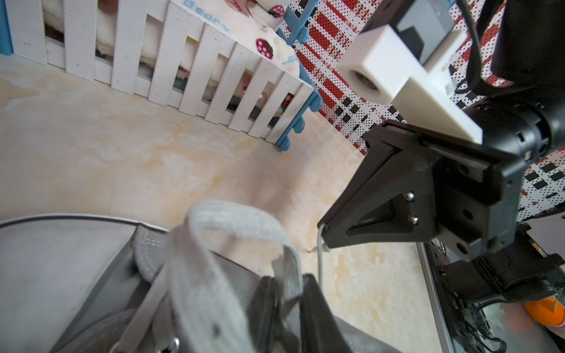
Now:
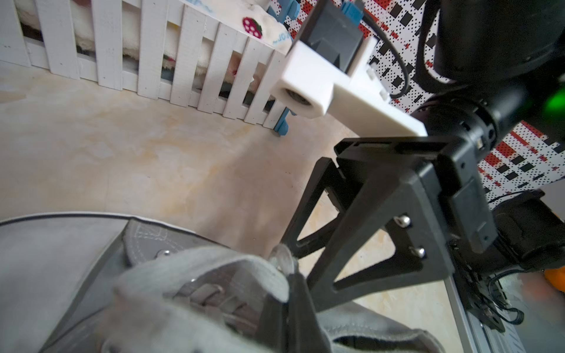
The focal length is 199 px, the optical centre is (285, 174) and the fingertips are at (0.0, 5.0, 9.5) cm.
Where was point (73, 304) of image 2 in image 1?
[82, 309]
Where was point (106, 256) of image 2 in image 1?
[116, 261]
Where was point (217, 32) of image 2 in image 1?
[233, 51]
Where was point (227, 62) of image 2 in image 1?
[238, 78]
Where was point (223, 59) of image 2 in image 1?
[235, 75]
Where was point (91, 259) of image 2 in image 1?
[103, 262]
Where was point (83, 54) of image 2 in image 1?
[100, 58]
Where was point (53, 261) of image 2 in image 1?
[64, 263]
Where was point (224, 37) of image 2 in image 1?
[238, 56]
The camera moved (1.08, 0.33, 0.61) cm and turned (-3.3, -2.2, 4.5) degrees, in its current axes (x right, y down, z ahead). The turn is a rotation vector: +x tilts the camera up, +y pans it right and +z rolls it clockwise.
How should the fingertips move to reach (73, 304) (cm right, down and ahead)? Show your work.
Same point in image 1: (82, 309)
Lens distortion: small
Without the rotation = (82, 309) rotated by (3.3, 2.2, -4.5) degrees = (114, 302)
Disparity in x = 114 - 73 = 41 px
Pixels from centre = 114 - 285 = -171 px
Depth = (focal length * move right - pixels from centre * move ahead) / disparity = (199 * 1.08 - (-171) * 0.61) / 41 = (214.92 - (-104.31)) / 41 = 319.23 / 41 = 7.8 cm
Right of the camera: about -8.4 cm
Down from the camera: about 4.8 cm
Offset = (right, down, depth) - fingertips = (-8.4, 4.8, 7.8) - (0.0, 5.0, 9.5) = (-8.4, -0.2, -1.7) cm
Would the fingertips close on that exact spot? no
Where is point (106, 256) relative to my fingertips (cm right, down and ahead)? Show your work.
Same point in image 1: (116, 261)
Lens distortion: small
Without the rotation = (116, 261) rotated by (3.3, 2.2, -4.5) degrees = (139, 257)
Disparity in x = 139 - 106 = 33 px
Pixels from centre = 139 - 285 = -146 px
Depth = (focal length * move right - pixels from centre * move ahead) / disparity = (199 * 1.08 - (-146) * 0.61) / 33 = (214.92 - (-89.06)) / 33 = 303.98 / 33 = 9.2 cm
Right of the camera: about -8.3 cm
Down from the camera: about 3.6 cm
Offset = (right, down, depth) - fingertips = (-8.3, 3.6, 9.2) - (0.0, 5.0, 9.5) = (-8.3, -1.4, -0.3) cm
Would the fingertips close on that exact spot? no
